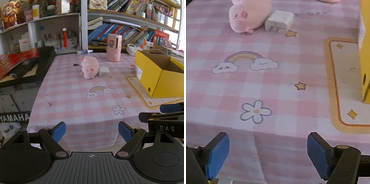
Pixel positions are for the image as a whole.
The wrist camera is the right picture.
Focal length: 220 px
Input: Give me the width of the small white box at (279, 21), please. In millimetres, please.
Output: 50 mm
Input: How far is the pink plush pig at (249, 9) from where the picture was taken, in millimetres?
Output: 388 mm
